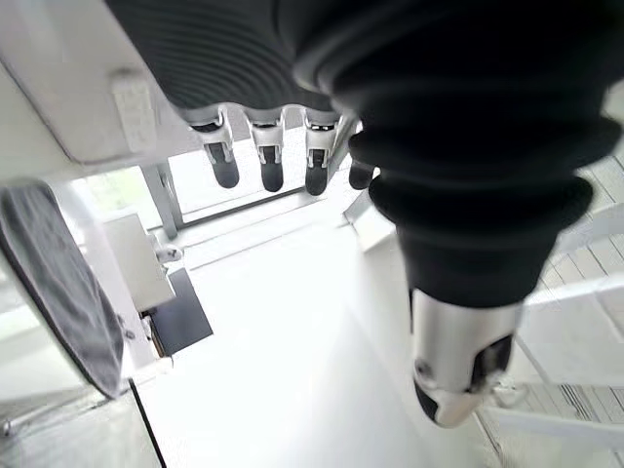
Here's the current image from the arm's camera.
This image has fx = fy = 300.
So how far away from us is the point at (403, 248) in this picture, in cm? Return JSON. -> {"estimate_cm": 6.6}
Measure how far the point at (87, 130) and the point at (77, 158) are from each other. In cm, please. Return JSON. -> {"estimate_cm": 10.1}
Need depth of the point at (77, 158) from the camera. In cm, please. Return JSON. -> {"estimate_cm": 76.3}
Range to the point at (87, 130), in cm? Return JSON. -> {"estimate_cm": 70.7}
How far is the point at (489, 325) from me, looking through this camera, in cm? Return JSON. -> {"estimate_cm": 6.5}
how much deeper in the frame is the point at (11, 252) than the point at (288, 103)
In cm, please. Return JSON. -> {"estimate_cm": 17.1}
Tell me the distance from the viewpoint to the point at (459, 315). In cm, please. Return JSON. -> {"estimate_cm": 6.5}
